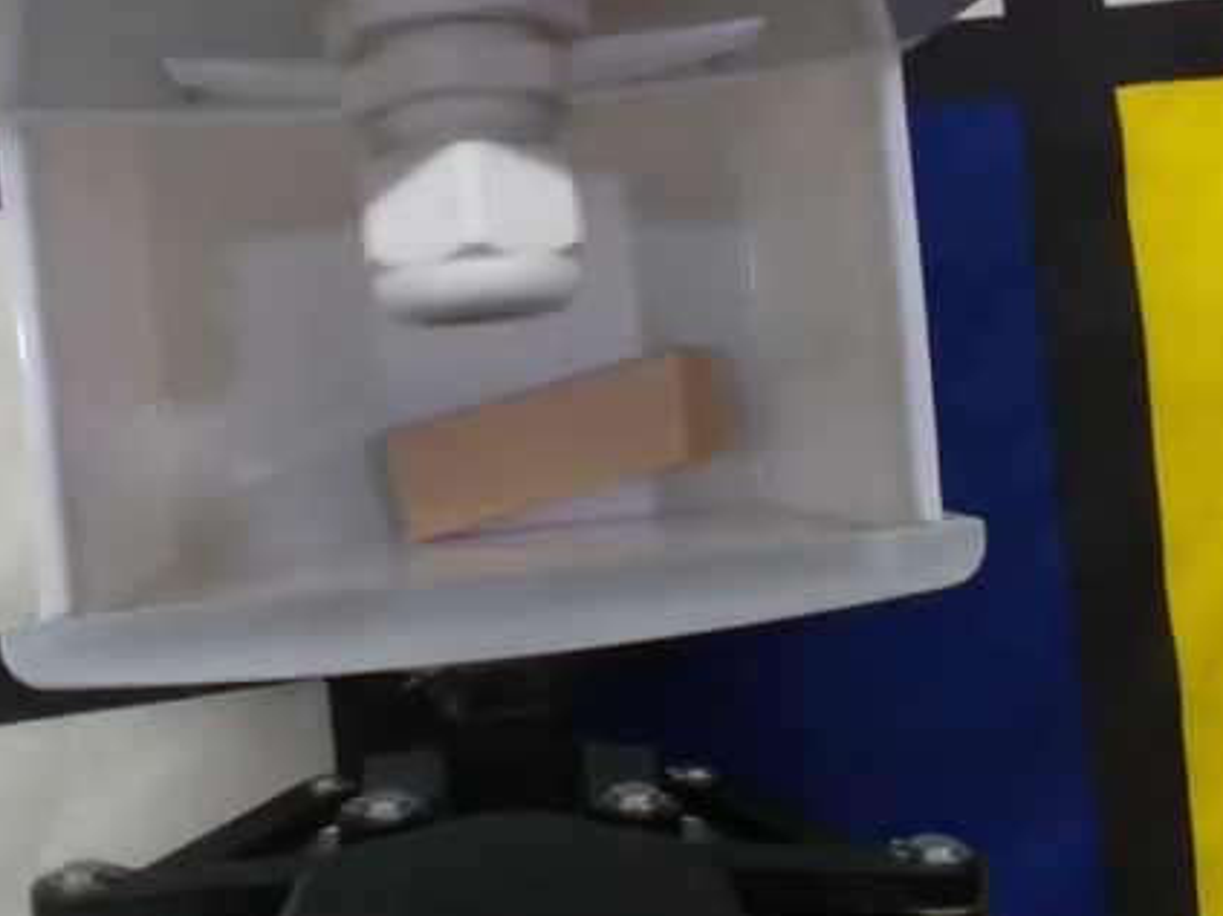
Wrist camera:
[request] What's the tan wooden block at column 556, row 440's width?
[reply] Width-wise, the tan wooden block at column 556, row 440 comes in at 1.1 inches.
